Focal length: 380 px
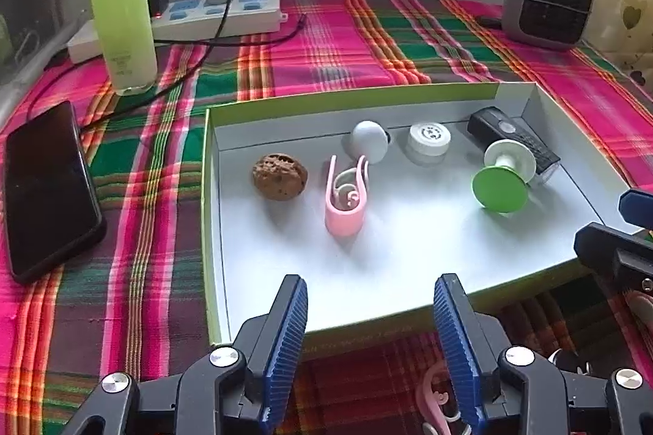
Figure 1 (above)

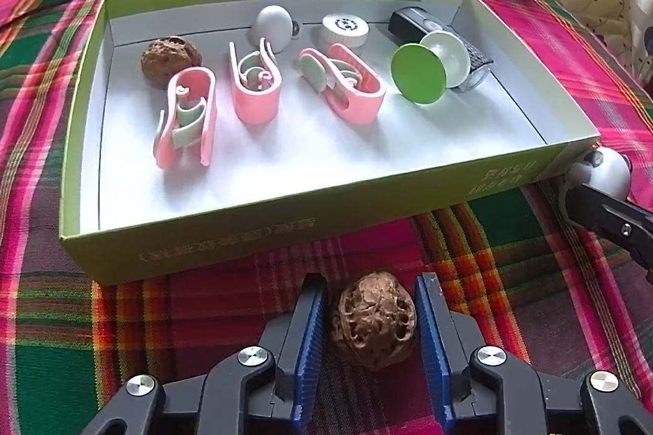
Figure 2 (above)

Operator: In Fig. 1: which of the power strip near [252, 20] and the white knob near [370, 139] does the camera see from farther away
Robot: The power strip.
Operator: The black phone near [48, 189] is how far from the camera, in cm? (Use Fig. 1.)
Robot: About 18.2 cm.
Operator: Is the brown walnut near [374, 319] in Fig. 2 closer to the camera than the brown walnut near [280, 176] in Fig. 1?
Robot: Yes.
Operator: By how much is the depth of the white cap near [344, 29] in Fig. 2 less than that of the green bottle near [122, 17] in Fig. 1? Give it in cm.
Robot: 3.5 cm.
